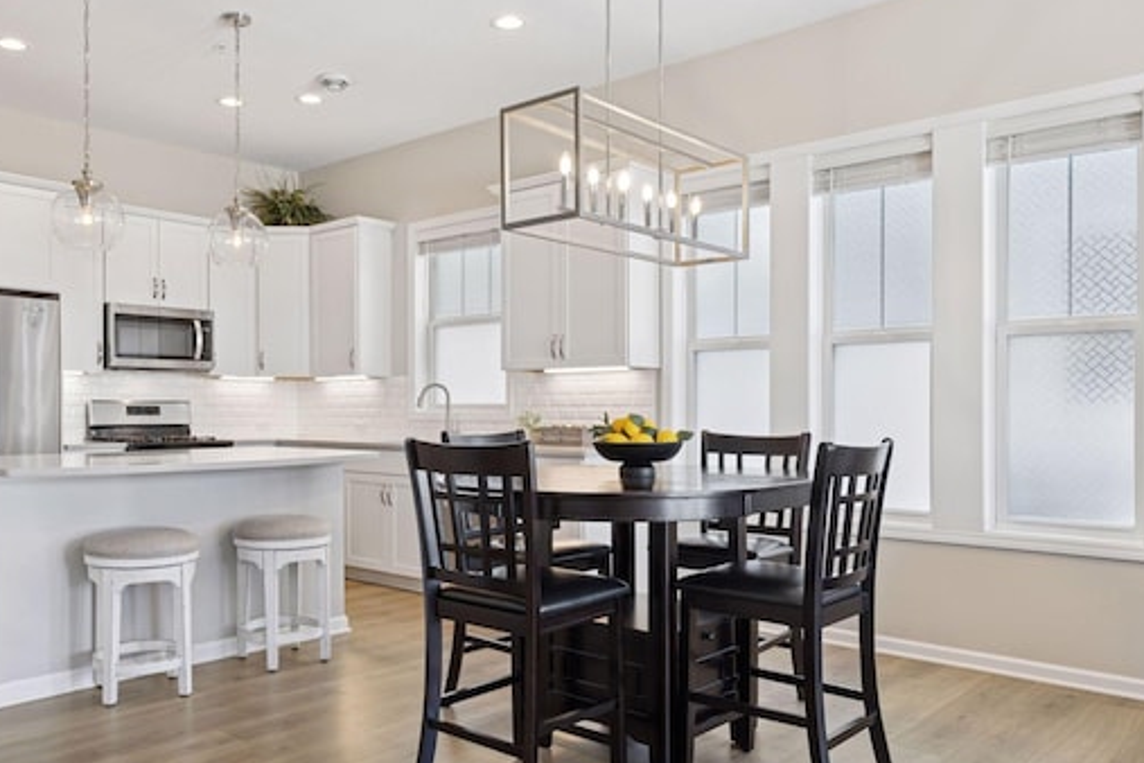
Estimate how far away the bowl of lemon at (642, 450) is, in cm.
312.9
